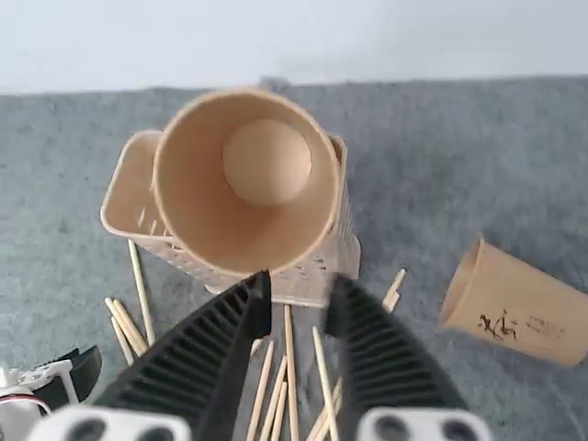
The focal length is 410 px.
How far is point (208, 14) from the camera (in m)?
0.397
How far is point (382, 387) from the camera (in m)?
0.087
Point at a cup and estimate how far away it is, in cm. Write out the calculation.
Pixel: (514, 308)
Opposite edges: (508, 347), (535, 268)
Size in pixels = √((535 - 508)² + (347 - 268)²) = 83 px
True size ≈ 5.9 cm
Distance = focal length · true size / size in pixels = 410 · 5.9 / 83 = 29.1 cm
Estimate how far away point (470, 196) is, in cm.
38.4
